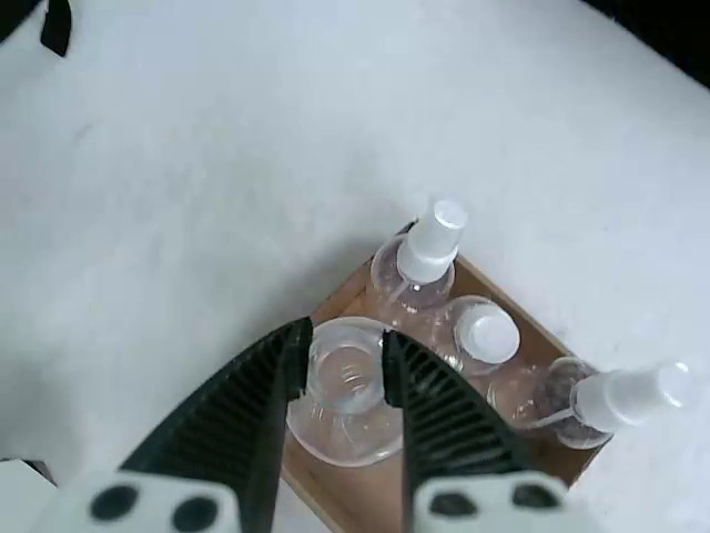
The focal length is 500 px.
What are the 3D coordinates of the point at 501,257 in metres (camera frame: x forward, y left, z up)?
(0.343, -0.093, 0.007)

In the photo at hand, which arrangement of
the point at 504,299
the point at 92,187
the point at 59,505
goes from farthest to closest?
the point at 92,187, the point at 504,299, the point at 59,505

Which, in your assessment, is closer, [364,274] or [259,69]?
[364,274]

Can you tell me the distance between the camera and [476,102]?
0.38 m

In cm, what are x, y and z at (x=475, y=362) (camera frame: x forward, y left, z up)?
(22.6, -4.9, -4.3)

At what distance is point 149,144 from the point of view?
0.36 metres

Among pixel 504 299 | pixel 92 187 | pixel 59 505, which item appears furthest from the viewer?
pixel 92 187

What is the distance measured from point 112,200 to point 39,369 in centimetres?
11.8

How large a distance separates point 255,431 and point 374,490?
23.2 cm

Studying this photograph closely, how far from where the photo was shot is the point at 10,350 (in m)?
0.32

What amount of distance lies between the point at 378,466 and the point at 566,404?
12.7 centimetres

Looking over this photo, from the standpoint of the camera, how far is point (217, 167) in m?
0.36

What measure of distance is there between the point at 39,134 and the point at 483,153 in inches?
12.64

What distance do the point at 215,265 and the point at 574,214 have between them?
0.25m

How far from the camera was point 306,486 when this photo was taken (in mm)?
261

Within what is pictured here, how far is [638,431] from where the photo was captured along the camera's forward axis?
314 mm

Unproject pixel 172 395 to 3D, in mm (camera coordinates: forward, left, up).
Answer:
(311, 120, -80)

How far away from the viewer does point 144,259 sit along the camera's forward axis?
13.19 inches

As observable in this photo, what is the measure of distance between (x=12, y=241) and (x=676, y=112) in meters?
0.48

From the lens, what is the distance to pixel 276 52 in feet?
1.27

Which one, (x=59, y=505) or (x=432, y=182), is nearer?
(x=59, y=505)

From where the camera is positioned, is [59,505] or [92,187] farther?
[92,187]

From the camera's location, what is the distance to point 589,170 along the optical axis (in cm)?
36.5
